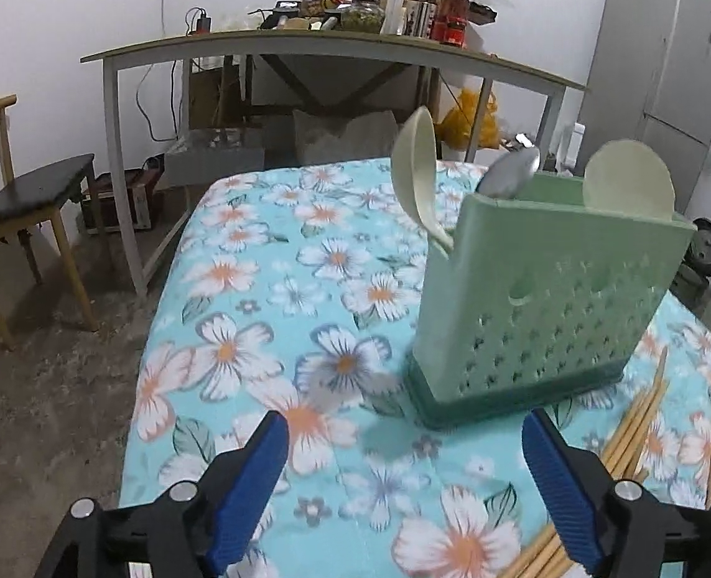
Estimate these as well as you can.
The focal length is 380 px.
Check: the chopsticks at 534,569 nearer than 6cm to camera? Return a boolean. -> false
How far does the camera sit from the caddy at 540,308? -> approximately 18.1cm
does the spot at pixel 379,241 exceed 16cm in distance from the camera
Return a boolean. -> true
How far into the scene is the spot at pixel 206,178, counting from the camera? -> approximately 99.4cm
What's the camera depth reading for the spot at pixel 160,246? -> approximately 120.5cm
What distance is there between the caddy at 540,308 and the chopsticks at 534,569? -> approximately 13.6cm
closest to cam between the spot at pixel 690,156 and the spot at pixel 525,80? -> the spot at pixel 525,80
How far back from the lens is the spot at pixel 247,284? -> approximately 30.4cm
